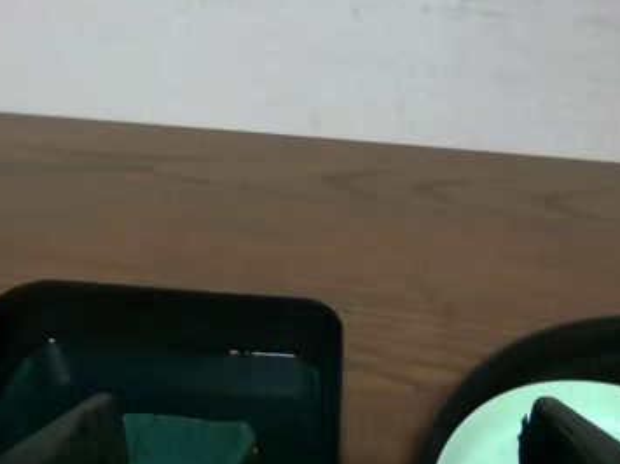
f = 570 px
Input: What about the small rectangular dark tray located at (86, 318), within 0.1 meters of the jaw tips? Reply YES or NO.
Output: NO
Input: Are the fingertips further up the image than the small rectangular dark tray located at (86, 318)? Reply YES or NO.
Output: NO
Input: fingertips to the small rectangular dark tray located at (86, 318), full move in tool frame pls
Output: left: 0.136 meters, then down: 0.117 meters, then forward: 0.195 meters
